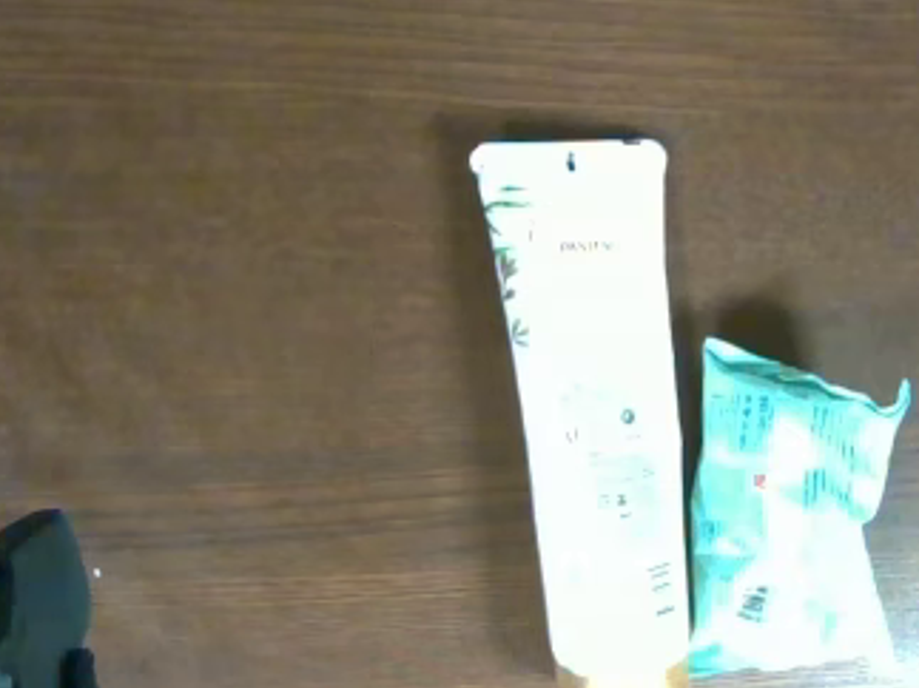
[request] To slide the package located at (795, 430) toward the centre of the photo, which side of it should you push on, left or right?
A) left
B) right
[reply] B
[request] If this photo were printed on thin paper and viewed from the printed side, on which side would the package be: right or left?
A) right
B) left
[reply] A
